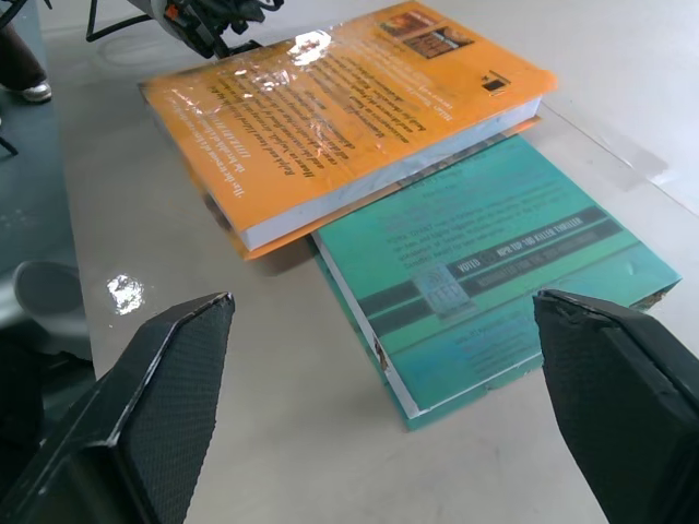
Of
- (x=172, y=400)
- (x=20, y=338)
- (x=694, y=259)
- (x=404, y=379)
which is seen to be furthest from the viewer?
(x=20, y=338)

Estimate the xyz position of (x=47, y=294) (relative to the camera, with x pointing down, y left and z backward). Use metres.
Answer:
(0.027, 0.258, -0.369)

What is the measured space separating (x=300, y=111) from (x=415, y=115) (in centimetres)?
6.7

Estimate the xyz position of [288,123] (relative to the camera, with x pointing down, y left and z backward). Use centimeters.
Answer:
(-8.0, 3.2, -24.5)

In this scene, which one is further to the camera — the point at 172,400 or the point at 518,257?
the point at 518,257

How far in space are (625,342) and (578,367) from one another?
0.042 feet

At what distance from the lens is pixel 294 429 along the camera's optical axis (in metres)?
0.195

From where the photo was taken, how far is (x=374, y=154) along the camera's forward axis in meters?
0.227

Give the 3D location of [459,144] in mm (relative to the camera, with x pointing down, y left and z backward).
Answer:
(-69, -67, -250)

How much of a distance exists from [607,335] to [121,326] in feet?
0.753

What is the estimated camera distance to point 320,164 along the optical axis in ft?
0.732

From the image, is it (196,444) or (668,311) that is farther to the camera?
(668,311)

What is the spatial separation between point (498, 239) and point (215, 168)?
152 millimetres

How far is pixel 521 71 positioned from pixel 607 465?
259mm

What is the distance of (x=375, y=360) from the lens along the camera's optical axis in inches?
8.41

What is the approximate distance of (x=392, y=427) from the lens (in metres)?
0.194

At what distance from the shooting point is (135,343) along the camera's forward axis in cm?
7.1

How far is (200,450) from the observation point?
3.09 inches

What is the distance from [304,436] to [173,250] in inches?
5.49

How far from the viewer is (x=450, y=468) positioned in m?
0.182

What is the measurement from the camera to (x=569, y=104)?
33.5 cm

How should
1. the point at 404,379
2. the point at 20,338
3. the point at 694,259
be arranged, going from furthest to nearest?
the point at 20,338, the point at 694,259, the point at 404,379

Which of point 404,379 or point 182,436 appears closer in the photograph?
point 182,436
